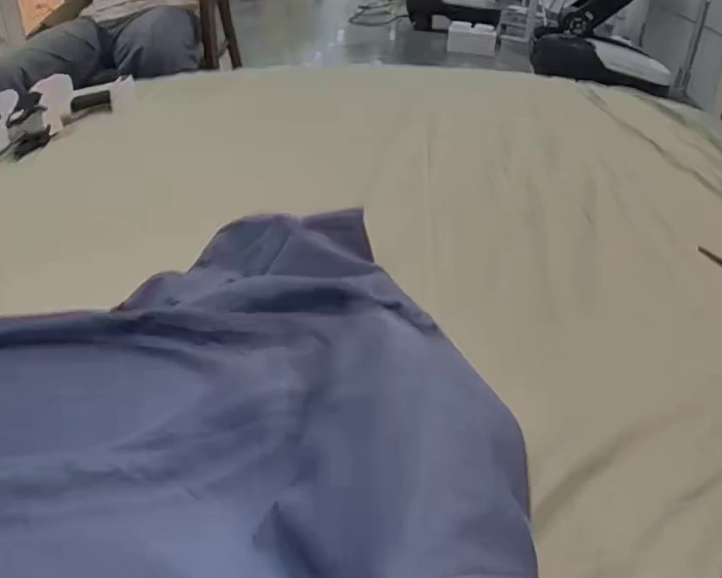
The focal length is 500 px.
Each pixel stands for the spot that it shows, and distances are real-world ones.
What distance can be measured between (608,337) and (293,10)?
5.290 m

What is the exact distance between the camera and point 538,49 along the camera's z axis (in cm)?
228.4

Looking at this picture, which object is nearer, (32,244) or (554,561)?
(554,561)

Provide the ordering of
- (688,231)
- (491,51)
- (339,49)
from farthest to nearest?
(339,49), (491,51), (688,231)

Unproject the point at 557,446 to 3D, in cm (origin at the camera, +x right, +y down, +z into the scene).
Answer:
(11.4, 8.7, 26.1)

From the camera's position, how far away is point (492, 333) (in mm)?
334

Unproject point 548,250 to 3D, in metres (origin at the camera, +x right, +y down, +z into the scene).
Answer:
(0.160, -0.039, 0.414)

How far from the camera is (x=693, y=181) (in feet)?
1.838

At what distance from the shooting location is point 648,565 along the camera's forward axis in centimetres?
20.1

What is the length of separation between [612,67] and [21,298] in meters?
2.475

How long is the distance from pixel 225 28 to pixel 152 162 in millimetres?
1151

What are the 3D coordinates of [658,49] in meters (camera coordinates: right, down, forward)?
(2.068, -1.922, 3.050)

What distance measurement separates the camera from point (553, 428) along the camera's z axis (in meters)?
0.271

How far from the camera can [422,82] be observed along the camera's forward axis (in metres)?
0.814

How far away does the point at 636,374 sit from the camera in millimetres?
305

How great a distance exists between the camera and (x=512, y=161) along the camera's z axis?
0.553 meters

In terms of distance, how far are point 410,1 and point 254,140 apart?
144.49 inches

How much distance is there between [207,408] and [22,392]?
143 mm

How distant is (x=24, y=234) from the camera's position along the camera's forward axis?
482 millimetres

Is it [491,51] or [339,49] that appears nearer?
[491,51]

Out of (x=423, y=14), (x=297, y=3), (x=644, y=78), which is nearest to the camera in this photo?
(x=644, y=78)

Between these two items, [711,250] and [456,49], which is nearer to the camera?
[711,250]
